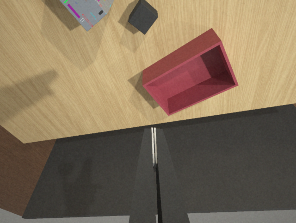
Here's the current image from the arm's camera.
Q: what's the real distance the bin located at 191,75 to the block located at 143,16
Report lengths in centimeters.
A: roughly 20.1 centimeters
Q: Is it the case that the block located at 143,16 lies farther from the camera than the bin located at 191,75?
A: no
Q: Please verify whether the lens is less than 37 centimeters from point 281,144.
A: no
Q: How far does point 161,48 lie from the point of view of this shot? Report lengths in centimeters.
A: roughly 40.5 centimeters
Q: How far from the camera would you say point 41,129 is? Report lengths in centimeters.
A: roughly 61.4 centimeters
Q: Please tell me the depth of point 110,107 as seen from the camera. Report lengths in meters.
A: roughly 0.539 meters
